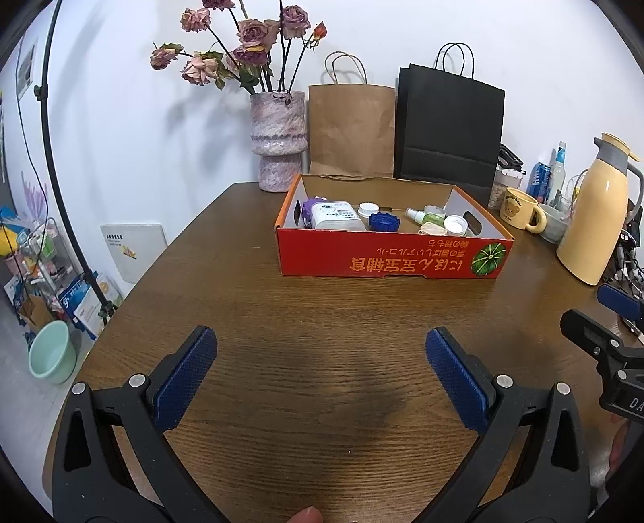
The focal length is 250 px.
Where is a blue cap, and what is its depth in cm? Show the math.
Location: (381, 222)
Edge pixels: (368, 221), (400, 222)
Apparent size = √((400 − 368)² + (222 − 221)²) = 32 px
Real size ≈ 5.4 cm
Distance = focal length × real size ÷ apparent size = 250 × 5.4 ÷ 32 = 42.2 cm
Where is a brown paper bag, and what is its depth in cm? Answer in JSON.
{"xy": [349, 117], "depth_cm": 49.7}
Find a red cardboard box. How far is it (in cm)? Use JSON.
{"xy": [307, 251], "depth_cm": 28.8}
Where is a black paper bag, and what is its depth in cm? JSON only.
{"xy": [448, 129], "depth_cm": 44.2}
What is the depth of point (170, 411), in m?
0.057
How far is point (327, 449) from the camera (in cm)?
14.3
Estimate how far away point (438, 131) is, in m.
0.448
